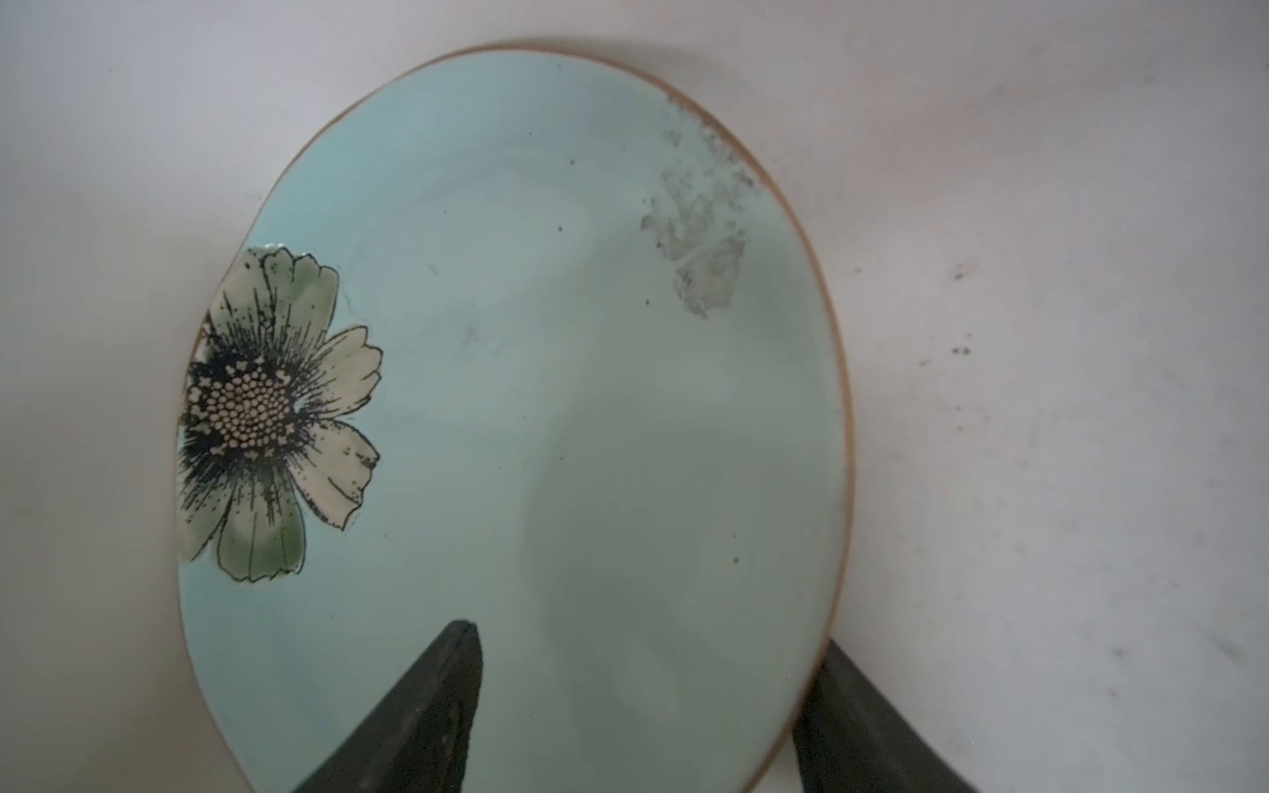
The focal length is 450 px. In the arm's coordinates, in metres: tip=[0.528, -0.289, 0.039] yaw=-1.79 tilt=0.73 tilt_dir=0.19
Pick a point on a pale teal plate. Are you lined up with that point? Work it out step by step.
Pale teal plate: at (549, 344)
Spot straight below the gripper: (629, 649)
Gap right in the image ≈ -0.023 m
Gap up in the image ≈ 0.068 m
Image right, in the arm's axes = (cos(yaw), sin(yaw)) = (cos(-1.79), sin(-1.79)) = (-0.217, -0.976)
Image up, in the arm's axes = (-sin(yaw), cos(yaw)) = (0.976, -0.217)
Move = gap right * image right + gap up * image up = -0.023 * (-0.217, -0.976) + 0.068 * (0.976, -0.217) = (0.071, 0.008) m
Target = tip + move = (0.528, -0.289) + (0.071, 0.008) = (0.599, -0.281) m
Length of the move = sqrt(0.071^2 + 0.008^2) = 0.071 m
Lined up (within 0.02 m)? 0.071 >= 0.02, so no
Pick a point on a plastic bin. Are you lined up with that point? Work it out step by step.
Plastic bin: at (1030, 344)
Spot straight below the gripper: (629, 649)
Gap right in the image ≈ 0.082 m
Gap up in the image ≈ 0.058 m
Image right, in the arm's axes = (cos(yaw), sin(yaw)) = (cos(-1.79), sin(-1.79)) = (-0.217, -0.976)
Image up, in the arm's axes = (-sin(yaw), cos(yaw)) = (0.976, -0.217)
Move = gap right * image right + gap up * image up = 0.082 * (-0.217, -0.976) + 0.058 * (0.976, -0.217) = (0.039, -0.093) m
Target = tip + move = (0.528, -0.289) + (0.039, -0.093) = (0.567, -0.382) m
Length of the move = sqrt(0.039^2 + (-0.093)^2) = 0.101 m
Lined up (within 0.02 m)? 0.101 >= 0.02, so no
